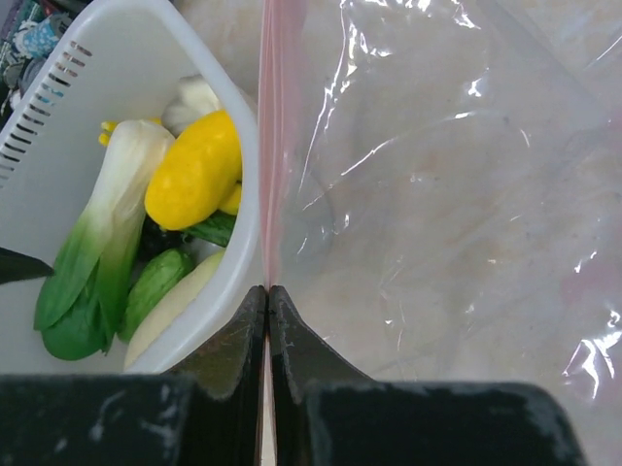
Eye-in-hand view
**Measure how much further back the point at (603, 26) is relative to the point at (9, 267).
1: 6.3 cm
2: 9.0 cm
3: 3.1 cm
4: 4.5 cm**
2

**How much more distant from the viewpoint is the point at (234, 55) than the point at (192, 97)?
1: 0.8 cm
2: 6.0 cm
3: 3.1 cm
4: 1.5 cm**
2

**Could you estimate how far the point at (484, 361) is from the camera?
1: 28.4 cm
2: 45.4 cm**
1

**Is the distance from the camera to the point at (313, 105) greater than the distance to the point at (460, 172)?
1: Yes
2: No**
1

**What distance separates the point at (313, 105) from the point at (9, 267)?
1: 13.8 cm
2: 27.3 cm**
2

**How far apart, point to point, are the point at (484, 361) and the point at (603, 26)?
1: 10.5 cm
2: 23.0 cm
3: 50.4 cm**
2

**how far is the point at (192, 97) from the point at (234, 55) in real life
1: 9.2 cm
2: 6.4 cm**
1

